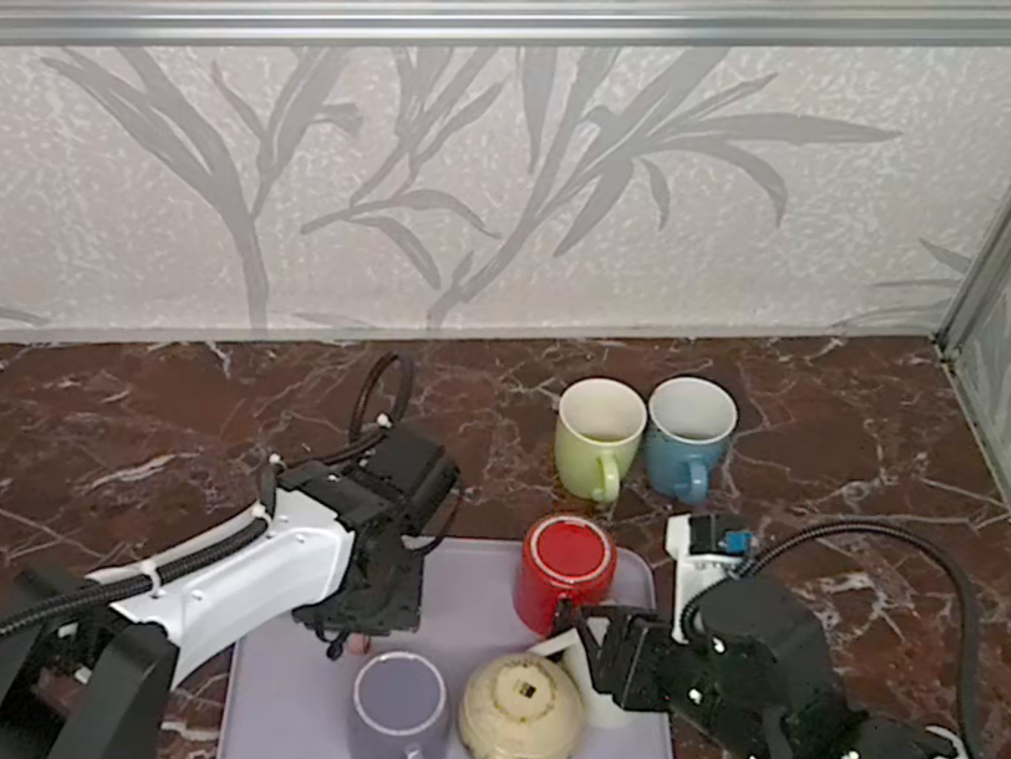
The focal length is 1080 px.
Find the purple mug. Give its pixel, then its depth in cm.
(400, 711), 85.9 cm
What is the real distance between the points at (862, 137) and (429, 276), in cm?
46.8
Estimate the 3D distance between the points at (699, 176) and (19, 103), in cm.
68.5
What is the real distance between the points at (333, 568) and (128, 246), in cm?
64.7
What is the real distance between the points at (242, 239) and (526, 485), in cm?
40.8
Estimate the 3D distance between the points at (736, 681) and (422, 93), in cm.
64.9
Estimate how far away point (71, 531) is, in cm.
108.4
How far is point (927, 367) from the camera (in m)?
1.229
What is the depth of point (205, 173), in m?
1.118
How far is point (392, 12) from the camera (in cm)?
97.5
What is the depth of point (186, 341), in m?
1.239
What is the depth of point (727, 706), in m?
0.696
